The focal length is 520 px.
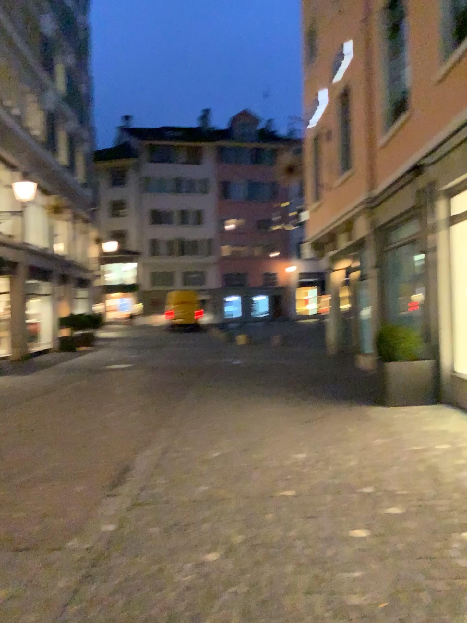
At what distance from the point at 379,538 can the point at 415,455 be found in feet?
5.70

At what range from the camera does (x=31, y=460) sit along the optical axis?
4.65 meters

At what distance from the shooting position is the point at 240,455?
4.62m

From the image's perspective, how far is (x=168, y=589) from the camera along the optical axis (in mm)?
2545

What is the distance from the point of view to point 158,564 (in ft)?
9.09

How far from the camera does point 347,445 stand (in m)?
4.79

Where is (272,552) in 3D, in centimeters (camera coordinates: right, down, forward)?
(22, 135, 281)

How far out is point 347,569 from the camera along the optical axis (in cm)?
259

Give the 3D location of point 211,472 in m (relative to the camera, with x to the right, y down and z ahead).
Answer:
(-0.17, 1.37, 4.23)

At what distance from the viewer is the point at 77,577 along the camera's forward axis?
2.68 m

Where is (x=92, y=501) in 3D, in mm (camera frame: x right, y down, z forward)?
(-1012, 1420, 3725)

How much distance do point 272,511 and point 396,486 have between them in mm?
1004

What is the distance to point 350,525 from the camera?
3.08 meters

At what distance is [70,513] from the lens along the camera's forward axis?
352 centimetres
